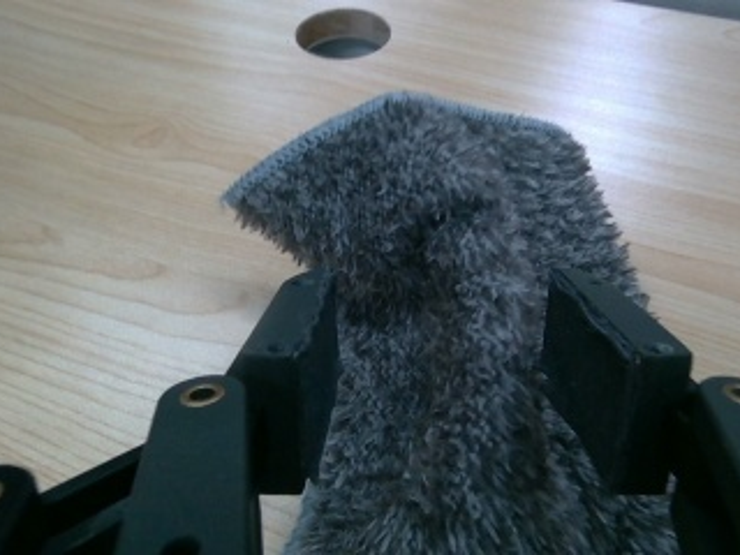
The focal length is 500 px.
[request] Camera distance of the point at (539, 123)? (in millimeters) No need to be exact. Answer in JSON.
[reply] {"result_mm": 163}
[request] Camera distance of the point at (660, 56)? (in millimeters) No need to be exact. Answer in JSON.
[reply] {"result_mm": 242}
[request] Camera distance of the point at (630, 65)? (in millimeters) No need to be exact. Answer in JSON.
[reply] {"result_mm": 238}
